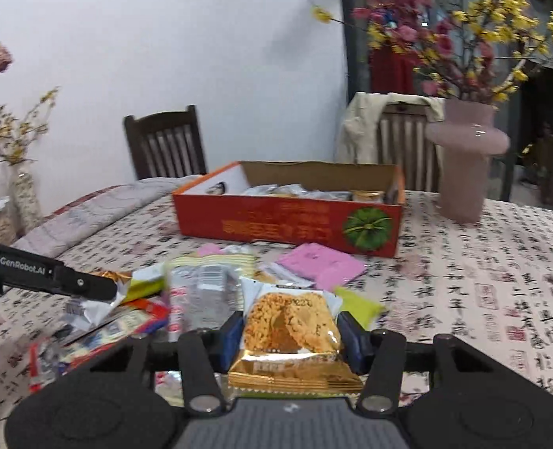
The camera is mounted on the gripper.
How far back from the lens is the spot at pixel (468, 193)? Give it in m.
0.401
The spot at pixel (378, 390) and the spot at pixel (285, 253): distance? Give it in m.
0.317
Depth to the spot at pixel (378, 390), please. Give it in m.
0.056
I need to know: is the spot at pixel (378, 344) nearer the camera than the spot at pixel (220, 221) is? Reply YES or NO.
YES
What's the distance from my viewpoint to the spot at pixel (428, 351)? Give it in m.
0.075
